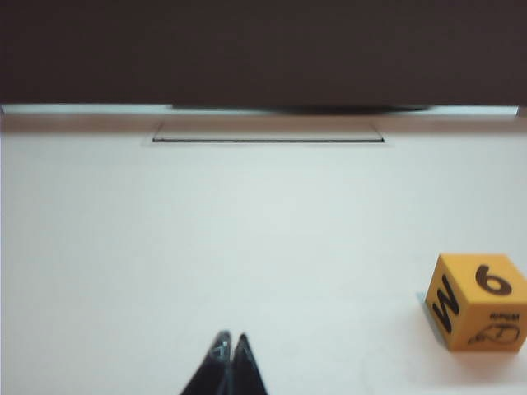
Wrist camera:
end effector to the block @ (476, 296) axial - 0.124 meters
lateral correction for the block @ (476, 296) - right
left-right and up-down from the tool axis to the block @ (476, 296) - 0.145 meters to the right, then 0.099 meters down
